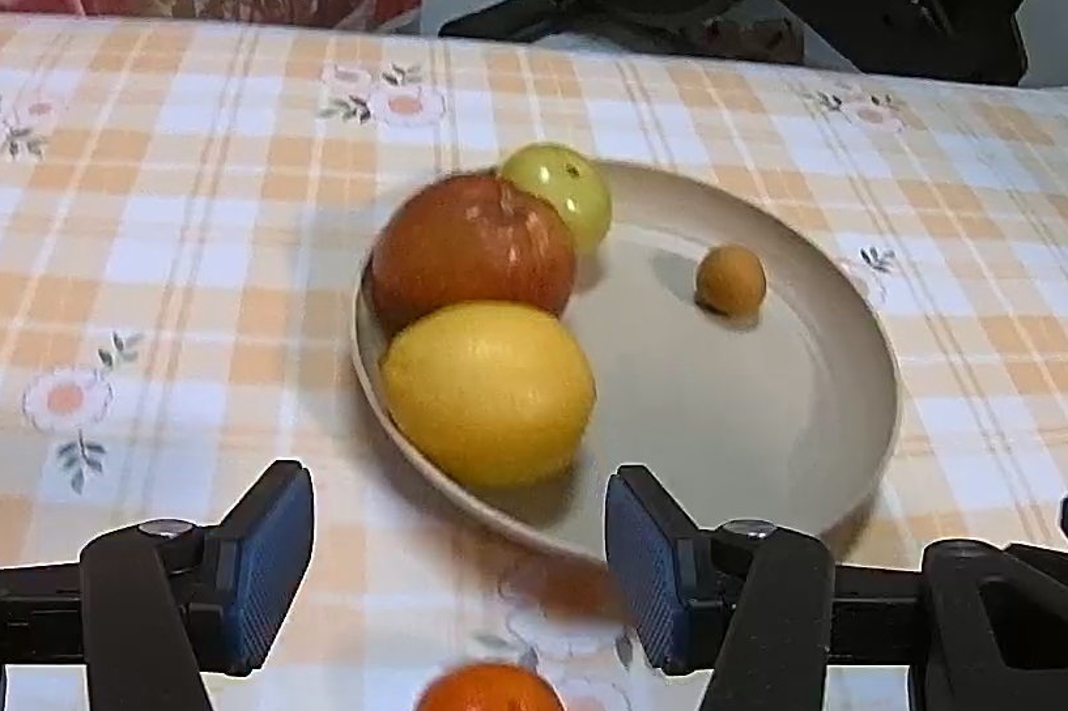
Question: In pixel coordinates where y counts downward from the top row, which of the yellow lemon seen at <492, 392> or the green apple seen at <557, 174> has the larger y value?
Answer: the yellow lemon

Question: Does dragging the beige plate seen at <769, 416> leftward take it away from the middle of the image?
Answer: no

